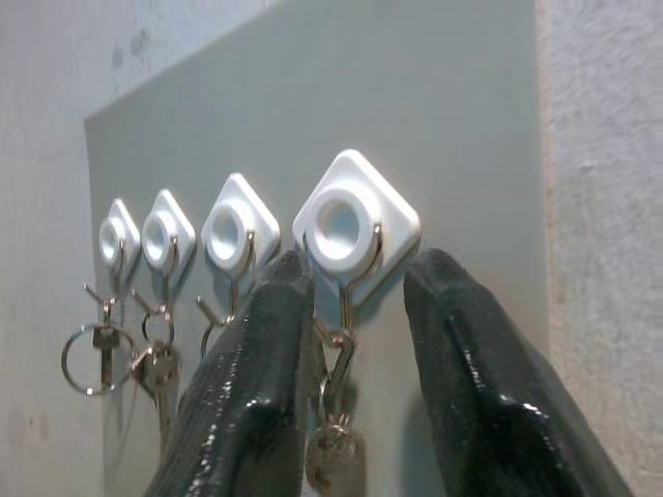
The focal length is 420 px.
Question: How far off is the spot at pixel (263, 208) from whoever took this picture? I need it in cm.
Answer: 16.7 cm

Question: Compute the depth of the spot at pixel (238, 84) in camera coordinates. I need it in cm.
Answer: 18.1 cm

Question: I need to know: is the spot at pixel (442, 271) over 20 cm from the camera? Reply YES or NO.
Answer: NO

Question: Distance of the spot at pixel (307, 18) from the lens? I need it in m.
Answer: 0.151 m

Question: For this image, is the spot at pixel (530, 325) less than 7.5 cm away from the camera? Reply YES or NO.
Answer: NO

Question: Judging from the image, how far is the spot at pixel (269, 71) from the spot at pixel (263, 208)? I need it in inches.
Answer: 2.1 in

